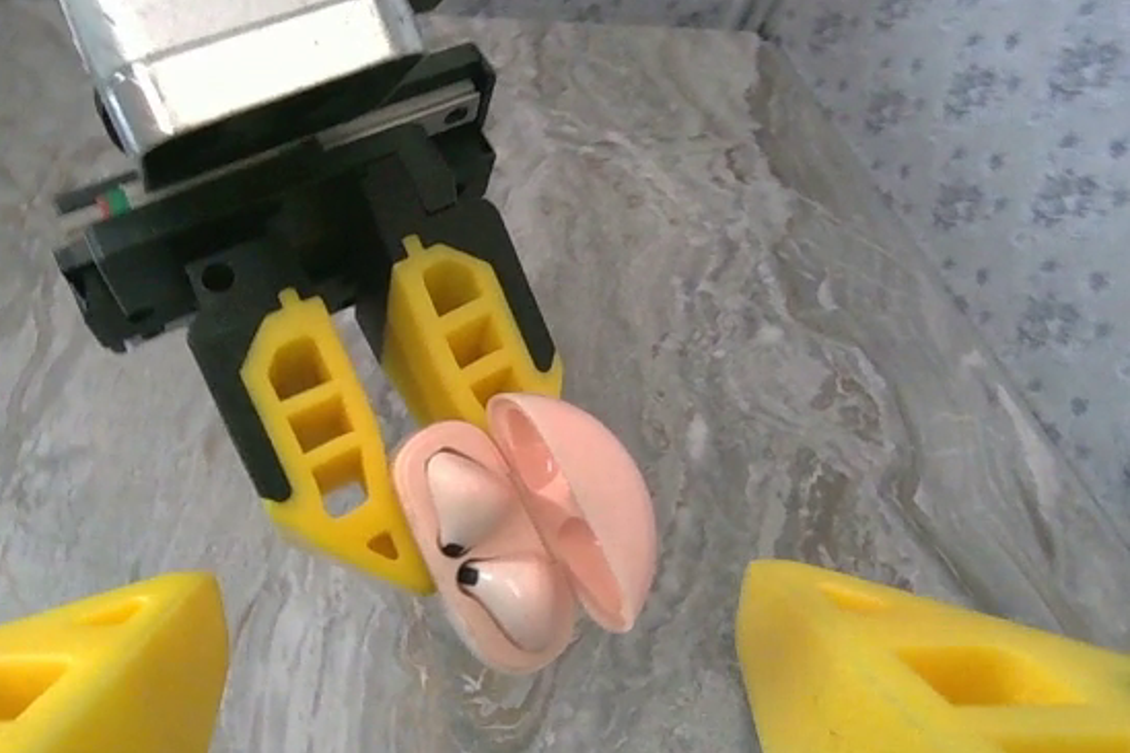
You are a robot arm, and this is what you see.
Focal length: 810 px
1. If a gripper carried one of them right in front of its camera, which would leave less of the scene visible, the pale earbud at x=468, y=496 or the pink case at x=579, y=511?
the pink case
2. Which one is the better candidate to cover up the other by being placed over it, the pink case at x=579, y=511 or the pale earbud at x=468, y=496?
the pink case
